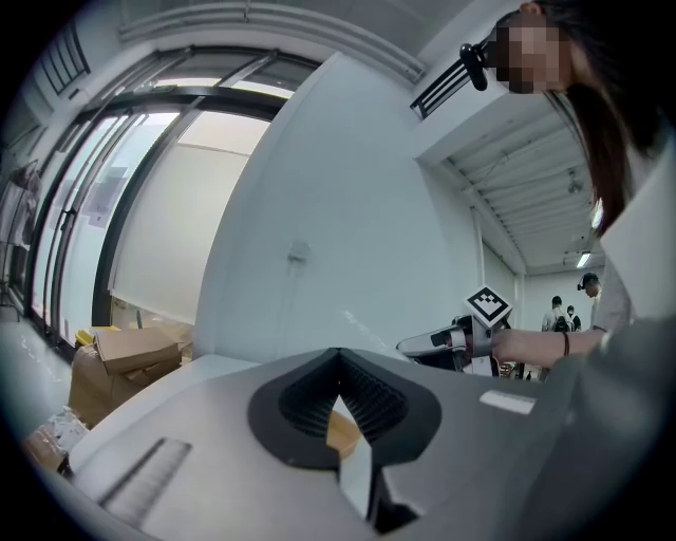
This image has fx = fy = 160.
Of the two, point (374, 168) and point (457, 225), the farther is point (457, 225).
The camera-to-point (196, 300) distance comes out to 79.0 centimetres.
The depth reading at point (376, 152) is 104.5 centimetres.
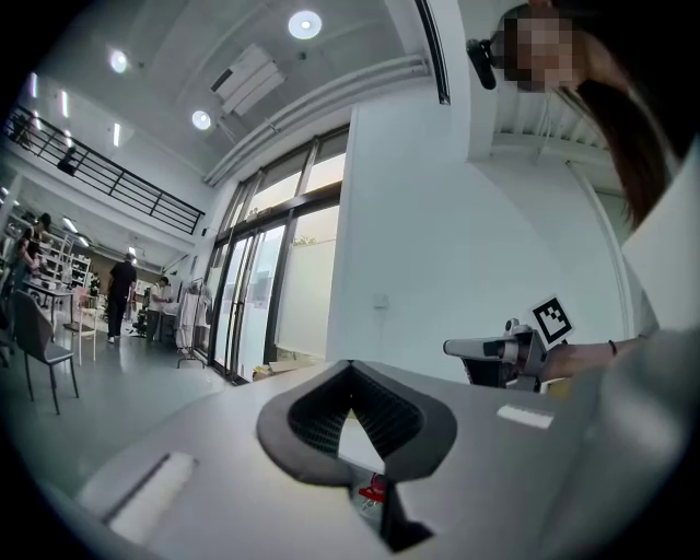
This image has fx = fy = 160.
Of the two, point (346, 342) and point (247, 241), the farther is point (247, 241).
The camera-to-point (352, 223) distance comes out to 137.3 centimetres.
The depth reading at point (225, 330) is 242.4 centimetres.
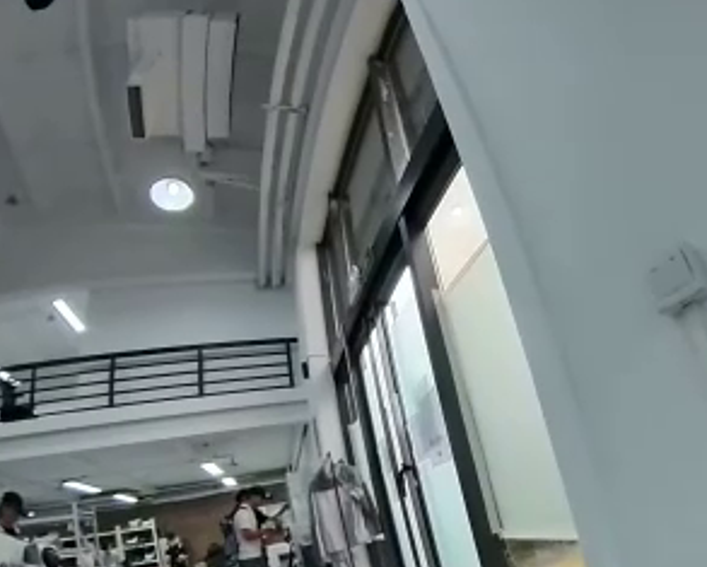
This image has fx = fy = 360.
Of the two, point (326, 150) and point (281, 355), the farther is point (281, 355).
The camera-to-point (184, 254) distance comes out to 577.9 centimetres.
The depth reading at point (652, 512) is 36.9 centimetres.
